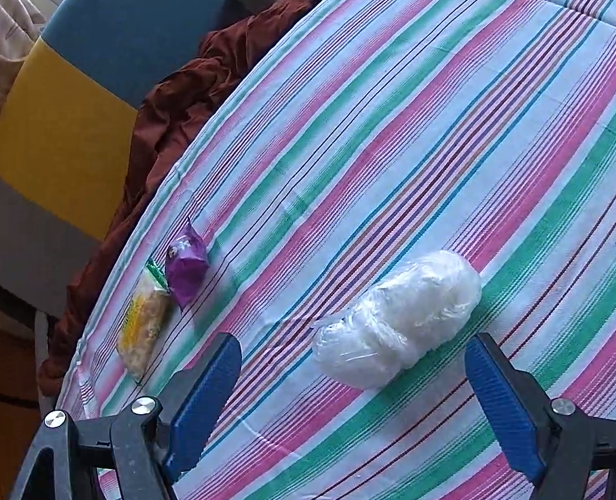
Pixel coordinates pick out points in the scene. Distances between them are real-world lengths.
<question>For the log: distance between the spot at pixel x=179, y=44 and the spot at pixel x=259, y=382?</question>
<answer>31.4 inches</answer>
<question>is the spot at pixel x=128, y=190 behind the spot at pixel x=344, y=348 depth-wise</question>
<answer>yes</answer>
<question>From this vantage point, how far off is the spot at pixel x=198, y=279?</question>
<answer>10.6 inches</answer>
